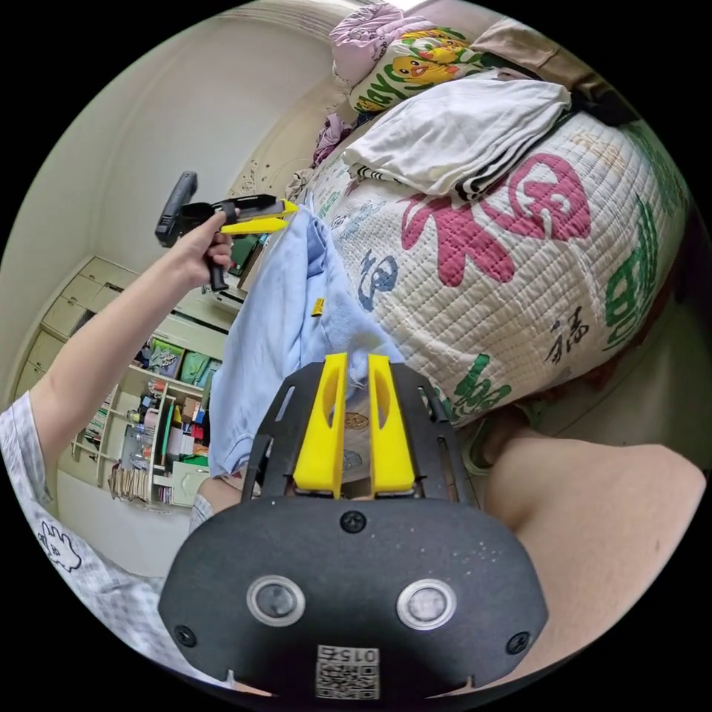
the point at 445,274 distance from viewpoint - 0.20m
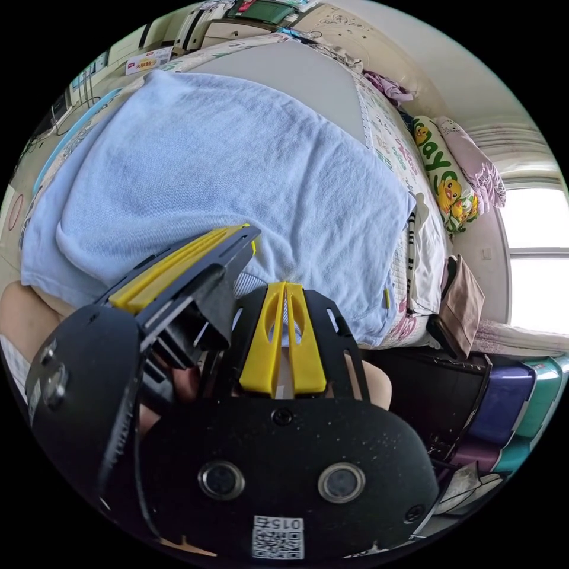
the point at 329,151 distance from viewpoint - 0.26m
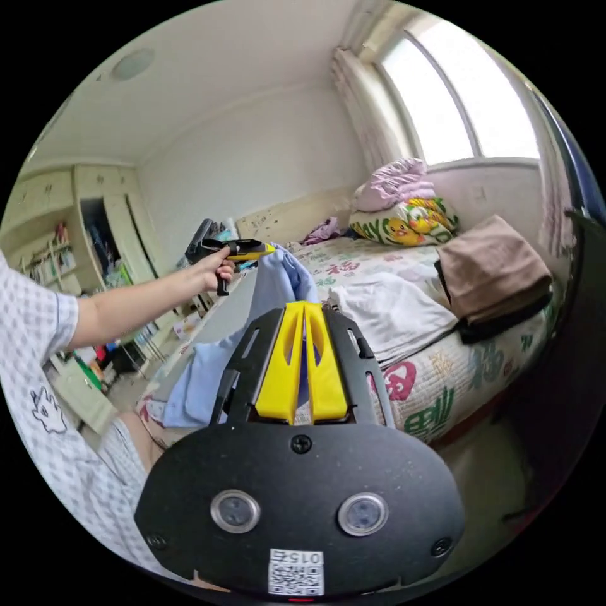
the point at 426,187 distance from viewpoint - 1.13m
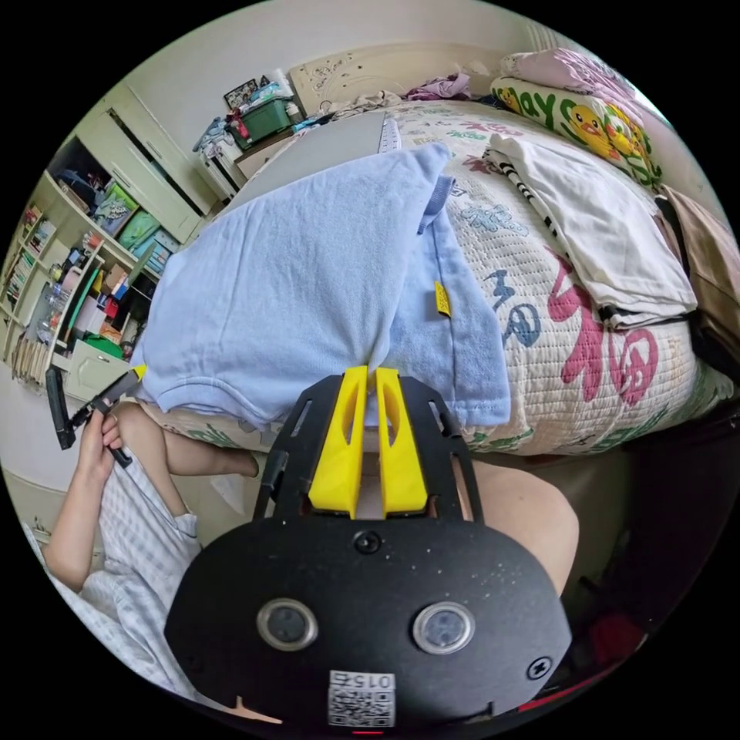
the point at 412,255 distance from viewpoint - 0.28m
